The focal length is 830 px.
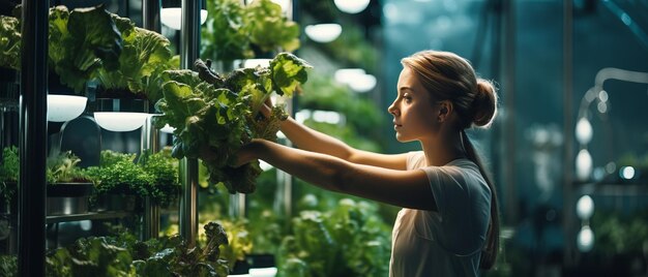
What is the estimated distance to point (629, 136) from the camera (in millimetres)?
7664

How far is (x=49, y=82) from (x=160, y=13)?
667 millimetres

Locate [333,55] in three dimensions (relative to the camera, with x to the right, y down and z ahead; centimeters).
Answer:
(9, -74, 736)

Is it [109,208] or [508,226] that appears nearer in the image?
[109,208]

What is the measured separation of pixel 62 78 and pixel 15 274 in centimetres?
49

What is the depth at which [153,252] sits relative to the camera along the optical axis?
7.52 feet

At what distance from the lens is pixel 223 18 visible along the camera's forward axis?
3246 millimetres

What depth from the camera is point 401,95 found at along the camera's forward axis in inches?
98.7

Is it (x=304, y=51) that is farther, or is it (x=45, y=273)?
(x=304, y=51)

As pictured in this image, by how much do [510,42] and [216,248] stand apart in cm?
588

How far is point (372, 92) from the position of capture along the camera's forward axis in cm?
943

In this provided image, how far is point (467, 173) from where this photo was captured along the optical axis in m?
2.38

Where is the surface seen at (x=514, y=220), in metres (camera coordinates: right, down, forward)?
(1.83, 0.79, 7.98)

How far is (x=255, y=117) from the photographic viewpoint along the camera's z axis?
2.37 m

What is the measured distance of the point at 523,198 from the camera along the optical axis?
8273mm

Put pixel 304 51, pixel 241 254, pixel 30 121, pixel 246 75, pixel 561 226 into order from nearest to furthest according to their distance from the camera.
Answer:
pixel 30 121
pixel 246 75
pixel 241 254
pixel 304 51
pixel 561 226

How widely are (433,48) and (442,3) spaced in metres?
0.47

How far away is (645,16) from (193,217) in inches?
164

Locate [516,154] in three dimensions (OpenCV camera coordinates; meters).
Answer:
(1.87, 0.16, 8.09)

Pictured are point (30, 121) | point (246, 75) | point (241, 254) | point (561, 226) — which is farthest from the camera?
point (561, 226)

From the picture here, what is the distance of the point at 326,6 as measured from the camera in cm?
562

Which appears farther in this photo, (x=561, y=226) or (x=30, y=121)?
(x=561, y=226)

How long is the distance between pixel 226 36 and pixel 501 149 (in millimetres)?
5253
